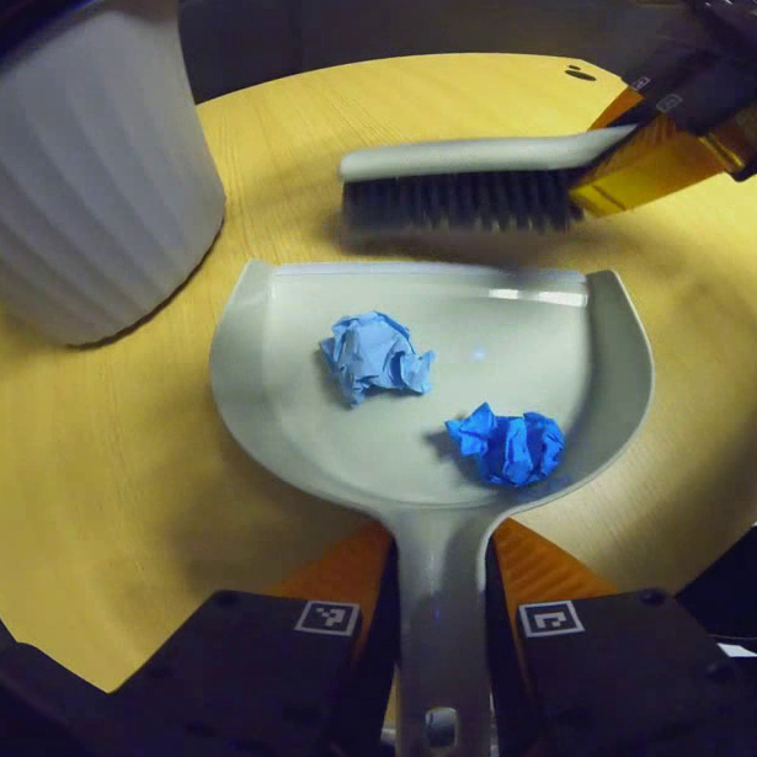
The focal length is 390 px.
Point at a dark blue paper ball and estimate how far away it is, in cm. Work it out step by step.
Position in the image: (507, 444)
Opposite edges: (451, 436), (557, 456)
Apparent size = √((557 - 451)² + (456 - 436)²) = 108 px
True size ≈ 4.2 cm
Depth = focal length × true size / apparent size = 390 × 4.2 / 108 = 15.2 cm
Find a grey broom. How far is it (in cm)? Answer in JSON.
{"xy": [458, 185], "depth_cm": 15.4}
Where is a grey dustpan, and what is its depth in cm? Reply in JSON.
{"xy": [538, 336], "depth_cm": 17.4}
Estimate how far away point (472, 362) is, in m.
0.169
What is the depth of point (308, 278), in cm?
17.0
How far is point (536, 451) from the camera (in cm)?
14.3
